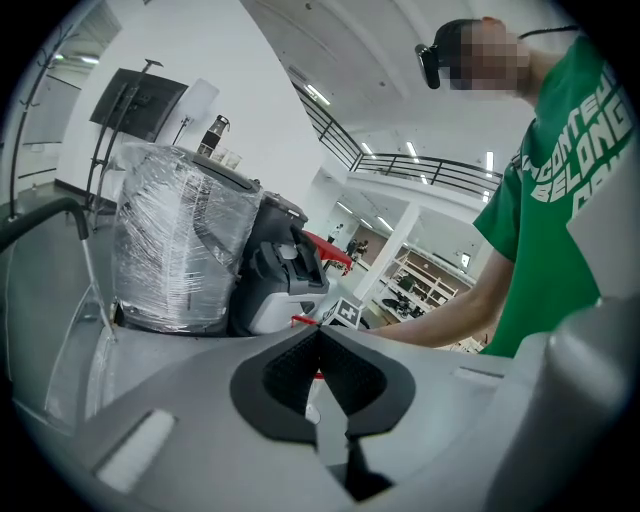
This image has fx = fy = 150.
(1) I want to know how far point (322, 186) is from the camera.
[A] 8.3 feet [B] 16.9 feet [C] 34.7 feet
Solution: B
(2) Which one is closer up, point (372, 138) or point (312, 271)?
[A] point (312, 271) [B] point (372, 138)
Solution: A
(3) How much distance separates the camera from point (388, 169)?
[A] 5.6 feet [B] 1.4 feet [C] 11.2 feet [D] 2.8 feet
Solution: C
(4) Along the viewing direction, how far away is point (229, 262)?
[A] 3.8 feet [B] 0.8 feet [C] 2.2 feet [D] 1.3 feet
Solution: C
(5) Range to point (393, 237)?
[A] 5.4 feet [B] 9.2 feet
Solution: B
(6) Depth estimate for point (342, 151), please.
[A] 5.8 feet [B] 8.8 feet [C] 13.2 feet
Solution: C
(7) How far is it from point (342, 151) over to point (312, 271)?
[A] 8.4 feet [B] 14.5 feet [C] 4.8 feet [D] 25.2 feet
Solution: B
